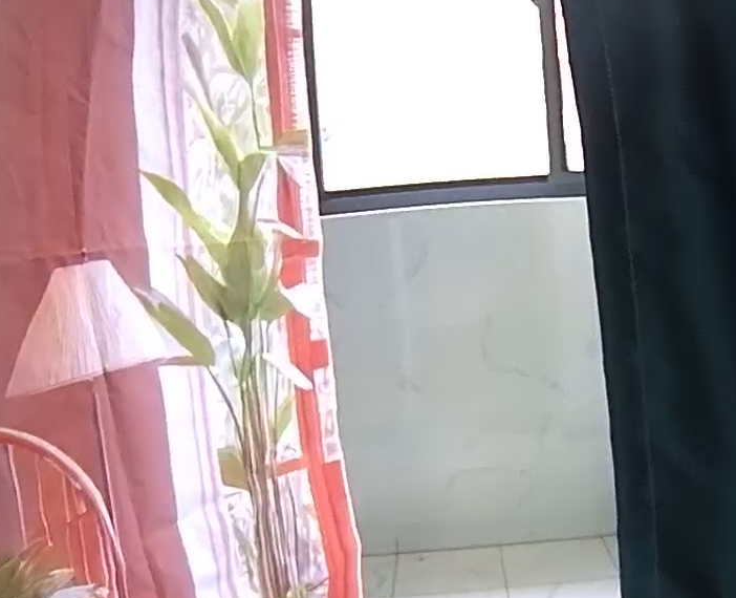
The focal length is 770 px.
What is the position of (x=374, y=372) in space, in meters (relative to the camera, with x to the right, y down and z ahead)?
(0.019, 0.211, 2.248)

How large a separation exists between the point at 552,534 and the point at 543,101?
128.9cm

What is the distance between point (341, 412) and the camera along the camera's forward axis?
2275mm

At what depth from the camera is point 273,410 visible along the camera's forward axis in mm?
1105

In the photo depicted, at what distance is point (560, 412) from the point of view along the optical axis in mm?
2183

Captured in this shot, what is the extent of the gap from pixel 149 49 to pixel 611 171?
593 millimetres

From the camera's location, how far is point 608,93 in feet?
1.878

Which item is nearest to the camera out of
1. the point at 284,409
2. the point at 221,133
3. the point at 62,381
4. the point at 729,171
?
the point at 729,171

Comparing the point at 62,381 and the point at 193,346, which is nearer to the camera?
the point at 62,381

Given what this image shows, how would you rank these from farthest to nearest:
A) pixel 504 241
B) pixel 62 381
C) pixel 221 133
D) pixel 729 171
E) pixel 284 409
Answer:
pixel 504 241 → pixel 284 409 → pixel 221 133 → pixel 62 381 → pixel 729 171

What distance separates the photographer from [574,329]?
216.2cm

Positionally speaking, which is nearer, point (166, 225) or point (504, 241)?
point (166, 225)

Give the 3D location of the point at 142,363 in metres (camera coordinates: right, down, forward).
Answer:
(-0.262, 0.067, 0.882)

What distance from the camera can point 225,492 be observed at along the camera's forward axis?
1004mm

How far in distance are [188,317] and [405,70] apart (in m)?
1.526

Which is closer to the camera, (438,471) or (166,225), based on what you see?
(166,225)

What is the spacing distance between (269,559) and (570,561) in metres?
1.239

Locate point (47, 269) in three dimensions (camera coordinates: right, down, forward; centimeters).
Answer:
(-32.8, -4.1, 75.9)

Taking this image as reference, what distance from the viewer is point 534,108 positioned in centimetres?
224.3

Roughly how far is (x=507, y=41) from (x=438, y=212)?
22.46 inches

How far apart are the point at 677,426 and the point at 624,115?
0.247 metres

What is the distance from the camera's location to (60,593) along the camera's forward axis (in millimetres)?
733

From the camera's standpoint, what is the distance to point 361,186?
2329mm
